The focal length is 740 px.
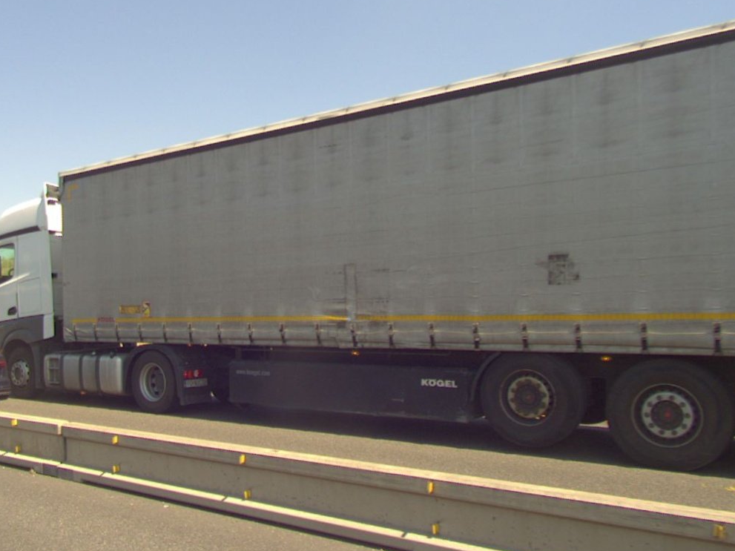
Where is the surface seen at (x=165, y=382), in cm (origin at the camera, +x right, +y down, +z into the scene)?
(-306, 157, 1091)

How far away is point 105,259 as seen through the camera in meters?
11.5

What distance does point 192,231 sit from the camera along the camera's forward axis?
10.6m

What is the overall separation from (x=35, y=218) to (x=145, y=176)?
3.06m

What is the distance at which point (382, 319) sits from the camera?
9000 millimetres

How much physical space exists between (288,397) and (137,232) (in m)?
3.68

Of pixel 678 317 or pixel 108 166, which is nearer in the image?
pixel 678 317

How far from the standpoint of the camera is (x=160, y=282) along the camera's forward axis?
429 inches

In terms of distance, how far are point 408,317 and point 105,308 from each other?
5.43 meters

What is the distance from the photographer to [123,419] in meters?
10.7

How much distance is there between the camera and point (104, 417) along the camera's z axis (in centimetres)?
1076

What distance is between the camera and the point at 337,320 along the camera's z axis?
30.6 feet

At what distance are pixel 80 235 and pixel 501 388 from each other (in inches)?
313

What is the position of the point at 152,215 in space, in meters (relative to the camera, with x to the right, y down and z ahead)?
(-3.28, -0.91, 11.02)

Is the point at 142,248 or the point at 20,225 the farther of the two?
the point at 20,225

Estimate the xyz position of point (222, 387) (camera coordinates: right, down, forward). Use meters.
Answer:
(-2.08, 1.57, 10.43)

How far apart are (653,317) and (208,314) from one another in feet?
18.6

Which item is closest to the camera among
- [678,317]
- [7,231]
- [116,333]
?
[678,317]

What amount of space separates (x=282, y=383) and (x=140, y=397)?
231 cm

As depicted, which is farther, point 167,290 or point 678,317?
point 167,290

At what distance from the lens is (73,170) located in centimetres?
1169

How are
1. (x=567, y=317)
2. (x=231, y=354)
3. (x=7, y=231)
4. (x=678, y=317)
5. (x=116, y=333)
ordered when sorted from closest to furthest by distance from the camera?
(x=678, y=317), (x=567, y=317), (x=231, y=354), (x=116, y=333), (x=7, y=231)

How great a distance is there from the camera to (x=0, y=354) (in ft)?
31.9
